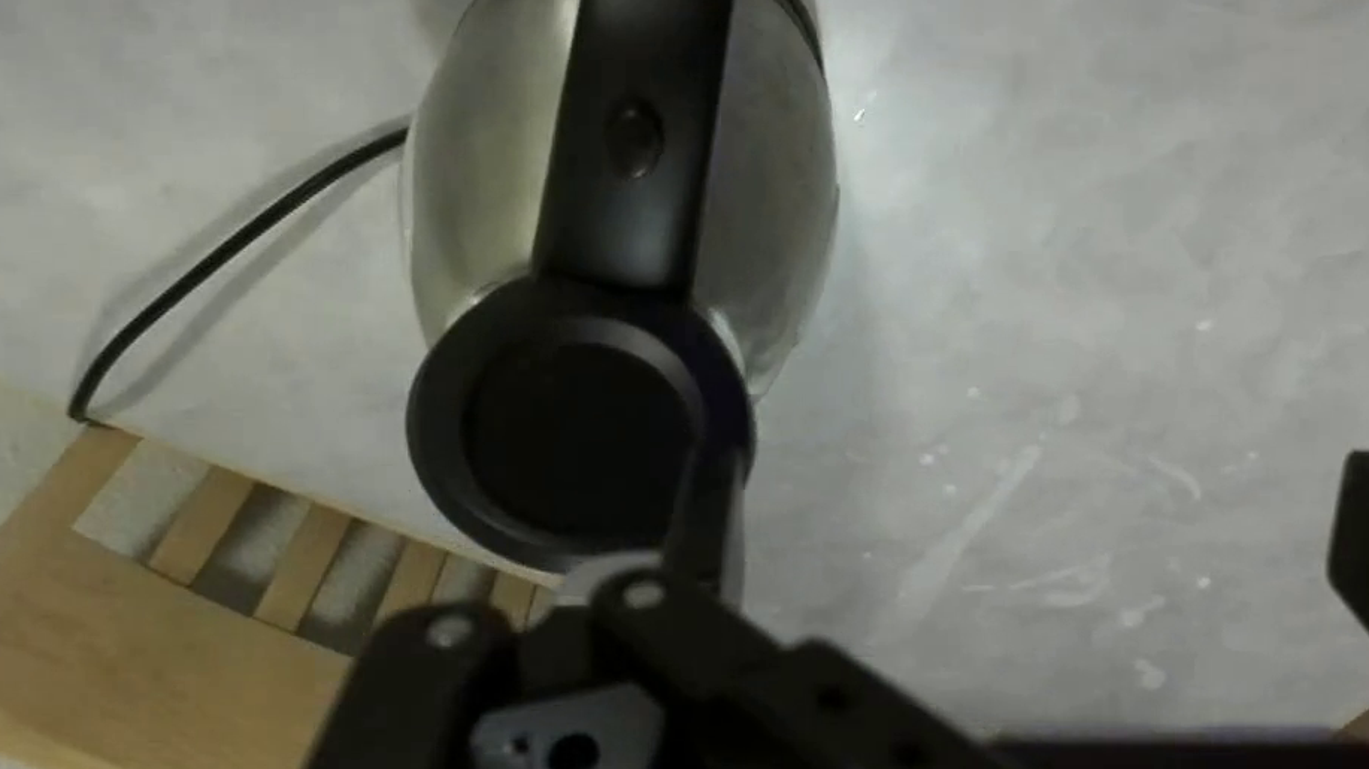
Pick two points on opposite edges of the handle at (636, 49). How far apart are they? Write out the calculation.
True span ~ 3.7 cm
Edge pixels: (572, 39), (725, 65)
Apparent span = sqrt((725 - 572)**2 + (65 - 39)**2) = 155 px
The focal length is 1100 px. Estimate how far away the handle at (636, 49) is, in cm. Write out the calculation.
Depth = focal length * true span / apparent span = 1100 * 3.7 / 155 = 26.3 cm
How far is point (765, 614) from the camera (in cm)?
70.7
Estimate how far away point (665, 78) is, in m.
0.268
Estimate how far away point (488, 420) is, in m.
0.270
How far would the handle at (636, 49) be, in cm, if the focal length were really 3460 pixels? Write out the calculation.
Depth = focal length * true span / apparent span = 3460 * 3.7 / 155 = 82.6 cm
